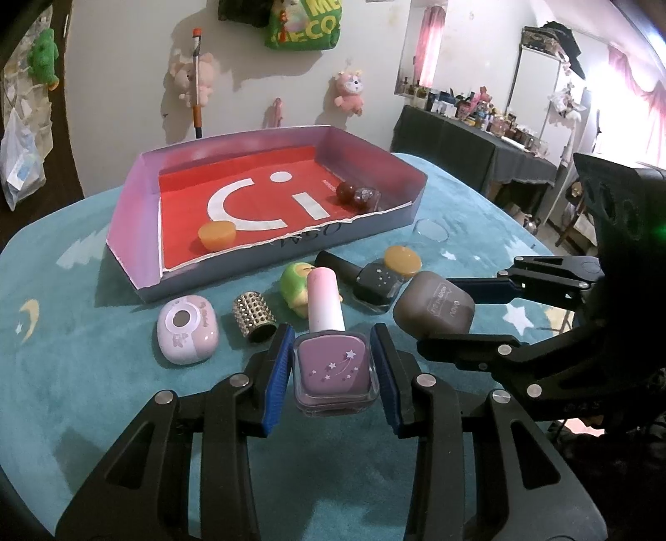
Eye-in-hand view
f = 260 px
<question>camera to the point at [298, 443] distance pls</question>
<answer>Along the camera's viewing axis, the point at [298, 443] is 12.3cm out.</answer>
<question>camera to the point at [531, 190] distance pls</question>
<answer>Along the camera's viewing axis, the point at [531, 190] is 156.1cm out.</answer>
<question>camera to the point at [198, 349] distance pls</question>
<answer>Along the camera's viewing axis, the point at [198, 349] is 14.1cm out.</answer>
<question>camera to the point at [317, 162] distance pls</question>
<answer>Along the camera's viewing axis, the point at [317, 162] is 41.1cm out.</answer>
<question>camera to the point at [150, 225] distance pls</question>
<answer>Along the camera's viewing axis, the point at [150, 225] is 23.9cm out.</answer>
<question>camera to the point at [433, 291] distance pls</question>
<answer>Along the camera's viewing axis, the point at [433, 291] is 14.5cm out.</answer>
